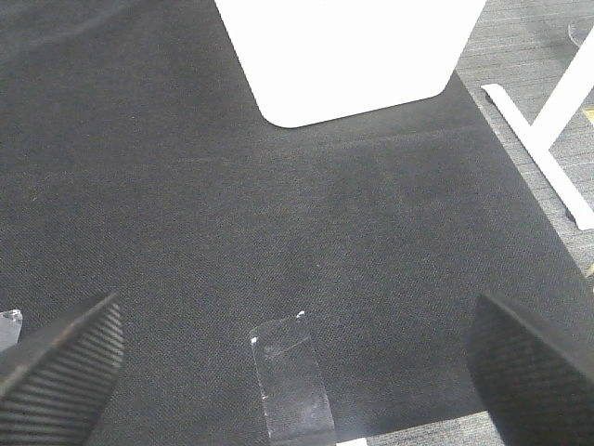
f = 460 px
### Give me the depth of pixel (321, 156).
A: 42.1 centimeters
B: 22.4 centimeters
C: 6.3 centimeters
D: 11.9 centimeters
A

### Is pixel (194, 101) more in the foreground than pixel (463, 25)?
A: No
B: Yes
A

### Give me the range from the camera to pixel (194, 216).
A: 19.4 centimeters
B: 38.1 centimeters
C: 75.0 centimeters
B

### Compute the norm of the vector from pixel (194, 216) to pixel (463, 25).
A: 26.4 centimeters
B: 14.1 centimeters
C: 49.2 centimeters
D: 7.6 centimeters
A

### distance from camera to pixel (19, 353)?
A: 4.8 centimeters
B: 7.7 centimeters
B

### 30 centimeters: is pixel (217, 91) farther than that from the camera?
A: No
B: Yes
B

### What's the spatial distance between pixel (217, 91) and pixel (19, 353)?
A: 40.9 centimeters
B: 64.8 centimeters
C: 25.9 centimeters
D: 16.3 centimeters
A

